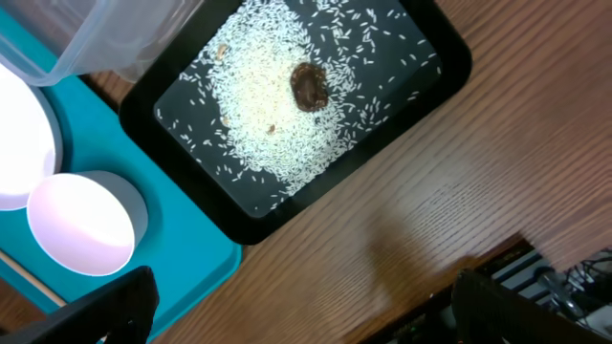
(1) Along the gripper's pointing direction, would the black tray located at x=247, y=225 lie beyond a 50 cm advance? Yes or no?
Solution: no
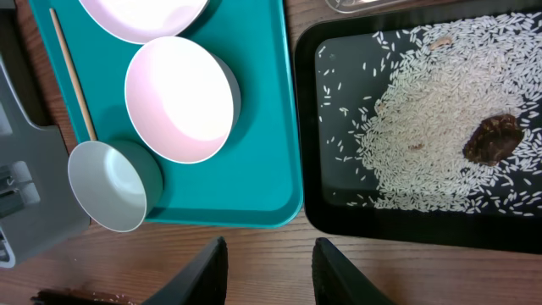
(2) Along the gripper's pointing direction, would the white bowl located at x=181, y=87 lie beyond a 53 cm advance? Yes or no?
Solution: no
